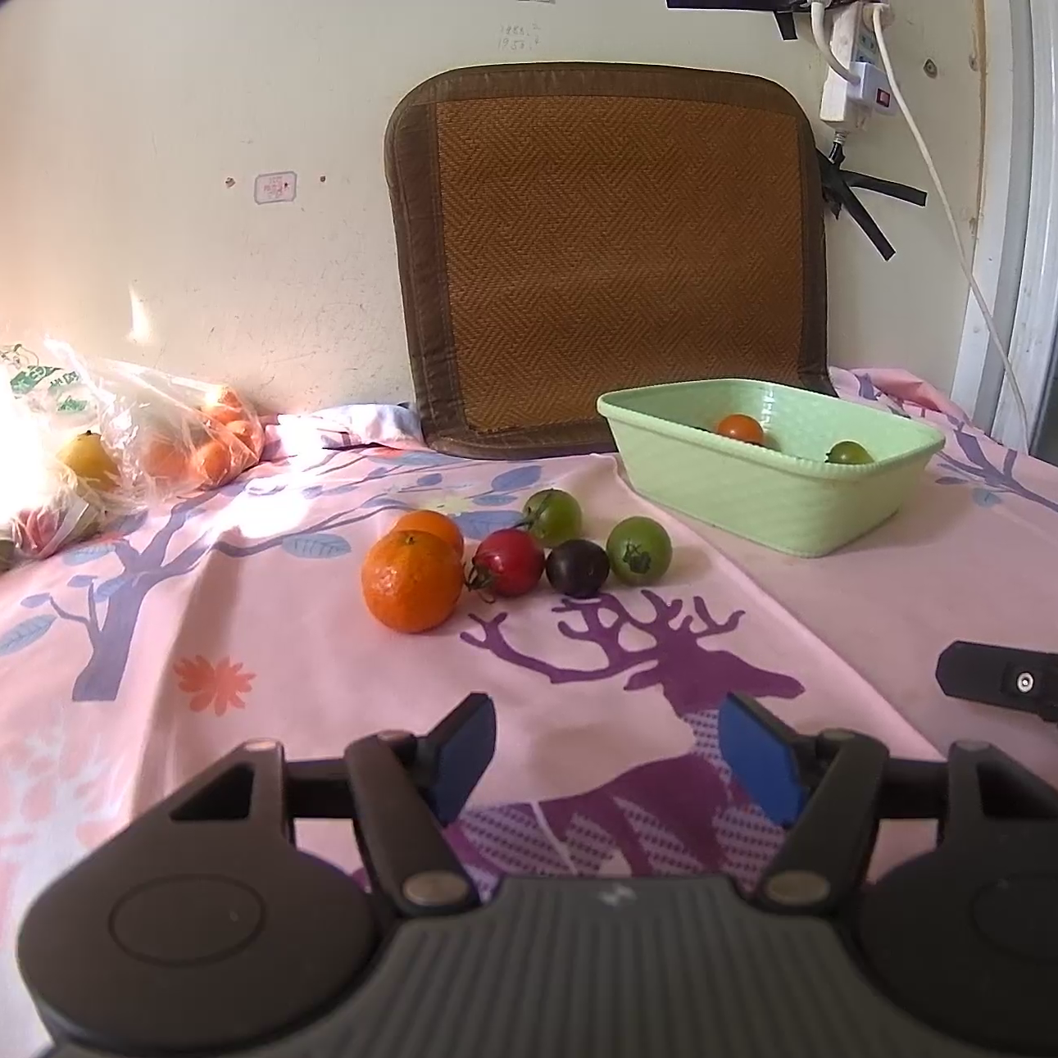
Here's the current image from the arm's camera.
- Would it be false to say the dark purple tomato near (578,568) is to the right of the orange near (411,580) from the camera's view?
= no
- From the camera's view, which of the two is not the leftmost: the orange near (411,580) or the dark purple tomato near (578,568)?
= the dark purple tomato
